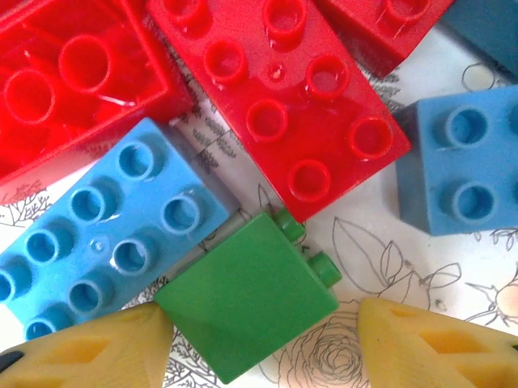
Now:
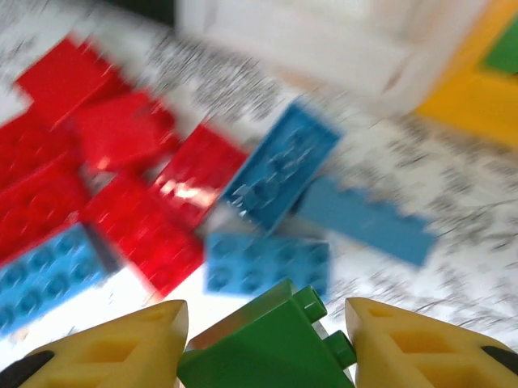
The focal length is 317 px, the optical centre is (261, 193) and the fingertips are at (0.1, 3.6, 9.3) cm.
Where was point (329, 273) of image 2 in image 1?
out of view
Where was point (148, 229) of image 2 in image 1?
[287, 65]
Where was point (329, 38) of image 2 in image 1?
out of view
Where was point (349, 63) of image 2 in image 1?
out of view
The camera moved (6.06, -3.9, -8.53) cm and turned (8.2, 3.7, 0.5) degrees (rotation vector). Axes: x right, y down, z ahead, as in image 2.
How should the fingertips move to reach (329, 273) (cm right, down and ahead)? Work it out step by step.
In image 1: out of view, so can't triangulate
Depth by eye ≈ 15.6 cm
Right of the camera = (x - centre x) · depth / focal length = (329 - 261) · 15.6 / 317 = 3.3 cm
Down from the camera = (y - centre y) · depth / focal length = (273 - 193) · 15.6 / 317 = 3.9 cm
Offset = (right, down, depth) - fingertips = (3.3, 3.9, 15.6) - (0.1, 3.6, 9.3) = (3.2, 0.3, 6.3) cm
Between the fingers? no
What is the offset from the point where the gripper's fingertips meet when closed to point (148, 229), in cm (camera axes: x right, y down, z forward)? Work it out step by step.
In image 1: (287, 65)
Lens distortion: small
With the camera's turn undone = (287, 65) rotated by (-8.2, -3.7, -0.5) degrees = (265, 115)
Disparity in x = 265 - 148 = 117 px
Pixels from centre = 265 - 261 = 4 px
Depth = (focal length · move right - pixels from centre · move ahead) / disparity = (317 · 6.06 - 4 · (-8.53)) / 117 = (1921.02 - (-34.12)) / 117 = 1955.14 / 117 = 16.7 cm
Right of the camera = (x - centre x) · depth / focal length = (148 - 261) · 16.7 / 317 = -6.0 cm
Down from the camera = (y - centre y) · depth / focal length = (229 - 193) · 16.7 / 317 = 1.9 cm
Offset = (right, down, depth) - fingertips = (-6.0, 1.9, 16.7) - (0.1, 3.6, 9.3) = (-6.1, -1.7, 7.4) cm
Between the fingers? no
